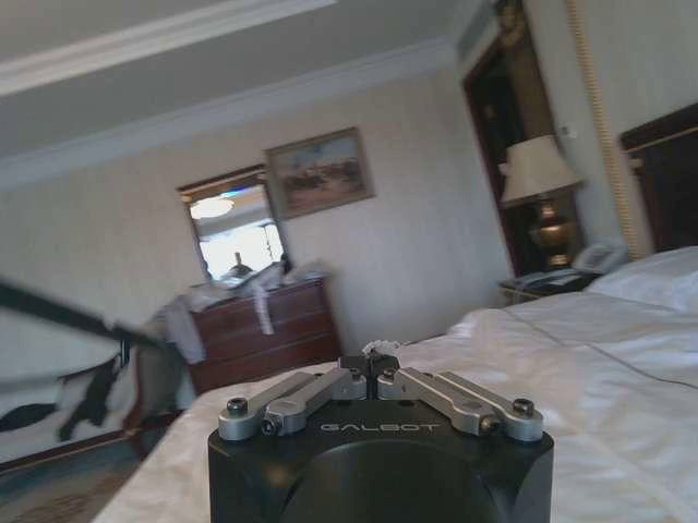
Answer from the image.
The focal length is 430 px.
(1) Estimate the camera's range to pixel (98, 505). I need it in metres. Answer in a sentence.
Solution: Relative to the camera, pixel (98, 505) sits at a depth of 2.45m.
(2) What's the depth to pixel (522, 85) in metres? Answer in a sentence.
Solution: Judging by eye, pixel (522, 85) is 2.63m from the camera.
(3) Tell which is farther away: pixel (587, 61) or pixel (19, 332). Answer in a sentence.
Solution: Of pixel (587, 61) and pixel (19, 332), the camera is farther from pixel (19, 332).
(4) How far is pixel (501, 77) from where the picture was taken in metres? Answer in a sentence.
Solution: Relative to the camera, pixel (501, 77) sits at a depth of 3.33m.
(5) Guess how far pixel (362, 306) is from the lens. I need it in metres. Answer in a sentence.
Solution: Relative to the camera, pixel (362, 306) sits at a depth of 3.64m.
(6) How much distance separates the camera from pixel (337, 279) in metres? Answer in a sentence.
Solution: In this image, the depth of pixel (337, 279) is roughly 3.63m.
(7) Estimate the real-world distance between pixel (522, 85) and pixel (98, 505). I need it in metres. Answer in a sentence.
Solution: Taking depth into account, pixel (522, 85) and pixel (98, 505) are 3.57m apart.
